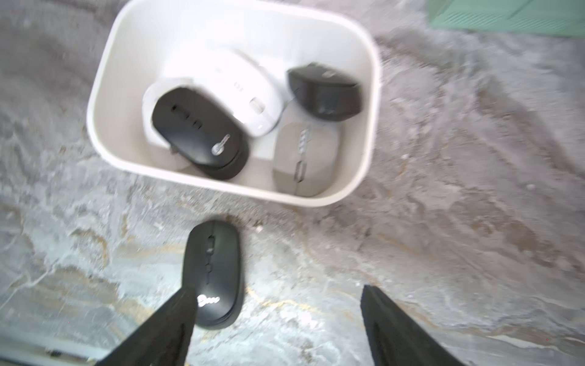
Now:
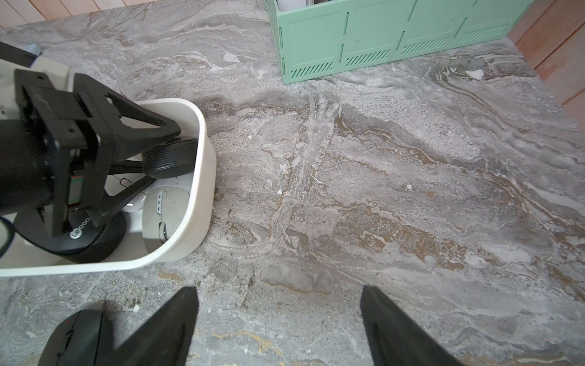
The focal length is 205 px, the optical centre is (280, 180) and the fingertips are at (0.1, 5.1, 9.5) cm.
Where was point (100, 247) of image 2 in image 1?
[232, 167]
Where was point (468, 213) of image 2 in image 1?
[574, 225]
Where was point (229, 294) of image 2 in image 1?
[346, 237]
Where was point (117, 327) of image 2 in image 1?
[242, 240]
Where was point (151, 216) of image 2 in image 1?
[290, 151]
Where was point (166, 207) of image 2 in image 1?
[310, 148]
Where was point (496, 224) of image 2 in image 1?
out of view
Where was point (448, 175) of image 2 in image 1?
[570, 185]
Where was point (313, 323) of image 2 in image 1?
[417, 277]
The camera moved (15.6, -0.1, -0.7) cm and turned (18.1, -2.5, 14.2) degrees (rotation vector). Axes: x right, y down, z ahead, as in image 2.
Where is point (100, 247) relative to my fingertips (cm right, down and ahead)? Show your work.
In image 1: (232, 167)
Lens distortion: small
With the camera's turn undone = (232, 167) rotated by (-18.1, 2.5, -14.2) degrees = (246, 244)
Disparity in x = 246 - 100 = 146 px
Pixels from centre = 246 - 280 = -34 px
Depth = (focal length * move right - pixels from centre * move ahead) / disparity = (205 * 15.6 - (-34) * (-0.7)) / 146 = (3198 - 23.8) / 146 = 3174.2 / 146 = 21.7 cm
Right of the camera ≈ -19.1 cm
Down from the camera ≈ 6.7 cm
Offset = (right, down, depth) - fingertips = (-19.1, 6.7, 21.7) - (0.1, 5.1, 9.5) = (-19.2, 1.6, 12.2) cm
Would the fingertips close on that exact spot? no
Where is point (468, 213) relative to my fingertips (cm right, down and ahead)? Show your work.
In image 1: (574, 225)
Lens distortion: small
With the camera's turn undone = (574, 225) rotated by (-18.1, 2.5, -14.2) degrees = (636, 215)
Disparity in x = 636 - 468 = 168 px
Pixels from centre = 636 - 280 = 356 px
Depth = (focal length * move right - pixels from centre * move ahead) / disparity = (205 * 15.6 - 356 * (-0.7)) / 168 = (3198 - (-249.2)) / 168 = 3447.2 / 168 = 20.5 cm
Right of the camera = (x - centre x) * depth / focal length = (468 - 280) * 20.5 / 205 = 18.8 cm
Down from the camera = (y - centre y) * depth / focal length = (213 - 180) * 20.5 / 205 = 3.3 cm
Offset = (right, down, depth) - fingertips = (18.8, 3.3, 20.5) - (0.1, 5.1, 9.5) = (18.7, -1.8, 11.0) cm
Would the fingertips close on that exact spot? no
